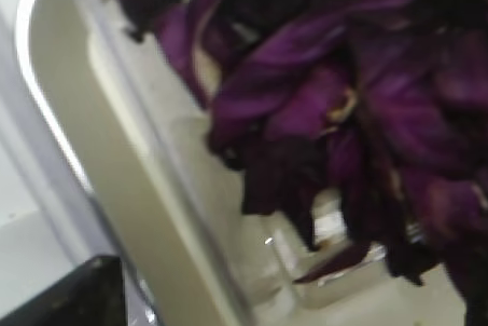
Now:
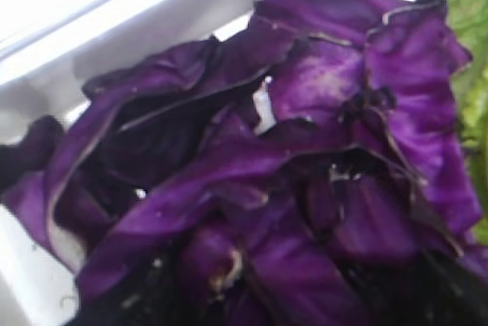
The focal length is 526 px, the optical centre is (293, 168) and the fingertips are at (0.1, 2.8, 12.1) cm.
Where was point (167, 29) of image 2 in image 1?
out of view
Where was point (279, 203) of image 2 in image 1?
[399, 41]
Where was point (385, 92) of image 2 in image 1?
out of view
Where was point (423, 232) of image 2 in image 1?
out of view
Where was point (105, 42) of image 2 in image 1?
out of view
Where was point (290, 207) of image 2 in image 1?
[408, 46]
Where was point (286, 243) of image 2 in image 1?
[399, 79]
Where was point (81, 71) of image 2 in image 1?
out of view
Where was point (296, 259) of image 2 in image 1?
[406, 95]
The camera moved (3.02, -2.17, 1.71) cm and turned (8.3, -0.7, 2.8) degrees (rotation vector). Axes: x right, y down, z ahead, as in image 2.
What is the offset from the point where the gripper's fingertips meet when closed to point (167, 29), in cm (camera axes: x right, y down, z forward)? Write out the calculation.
In image 1: out of view, so can't triangulate
Estimated depth ~ 12.7 cm
Right of the camera = (x - centre x) * depth / focal length = (167 - 293) * 12.7 / 526 = -3.0 cm
Down from the camera = (y - centre y) * depth / focal length = (29 - 168) * 12.7 / 526 = -3.4 cm
From the fingertips = (right, down, depth) - fingertips = (-3.0, -3.4, 12.7) - (0.1, 2.8, 12.1) = (-3.1, -6.2, 0.6) cm
Is that point where the fingertips would close? no
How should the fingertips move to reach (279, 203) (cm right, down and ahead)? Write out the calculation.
In image 1: (399, 41)
Lens distortion: small
Without the rotation = (399, 41) rotated by (-8.3, 0.7, -2.8) degrees = (399, 114)
Shift in x = 399 - 279 = 120 px
Pixels from centre = 399 - 293 = 106 px
Depth = (focal length * move right - pixels from centre * move ahead) / shift = (526 * 3.02 - 106 * 1.71) / 120 = (1588.52 - 181.26) / 120 = 1407.26 / 120 = 11.7 cm
Right of the camera = (x - centre x) * depth / focal length = (279 - 293) * 11.7 / 526 = -0.3 cm
Down from the camera = (y - centre y) * depth / focal length = (203 - 168) * 11.7 / 526 = 0.8 cm
From the fingertips = (right, down, depth) - fingertips = (-0.3, 0.8, 11.7) - (0.1, 2.8, 12.1) = (-0.4, -2.0, -0.4) cm
Is that point where the fingertips would close? no
